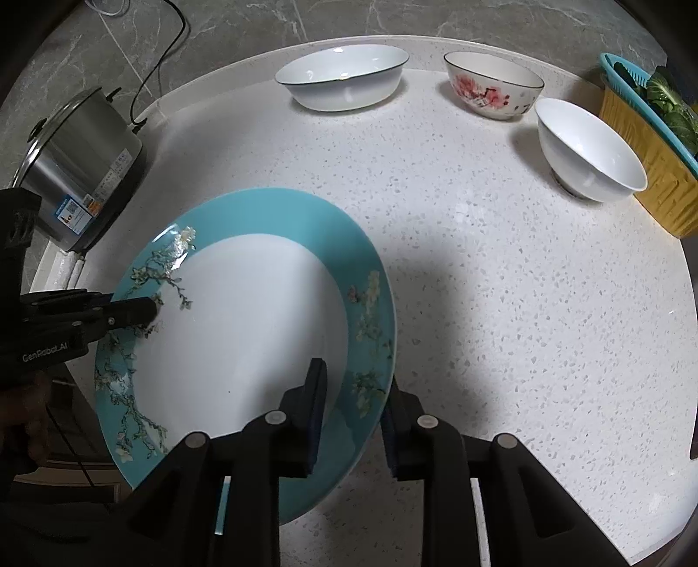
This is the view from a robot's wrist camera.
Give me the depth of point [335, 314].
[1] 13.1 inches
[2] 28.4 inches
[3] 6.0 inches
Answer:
3
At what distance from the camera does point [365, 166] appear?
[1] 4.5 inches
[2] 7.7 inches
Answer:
2
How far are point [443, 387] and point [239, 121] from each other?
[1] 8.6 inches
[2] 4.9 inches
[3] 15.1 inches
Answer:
3
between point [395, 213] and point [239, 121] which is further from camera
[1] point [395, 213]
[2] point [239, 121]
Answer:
2
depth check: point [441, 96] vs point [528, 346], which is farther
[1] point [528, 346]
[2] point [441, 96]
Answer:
2
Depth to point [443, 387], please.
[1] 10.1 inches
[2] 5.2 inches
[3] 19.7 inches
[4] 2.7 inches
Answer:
2
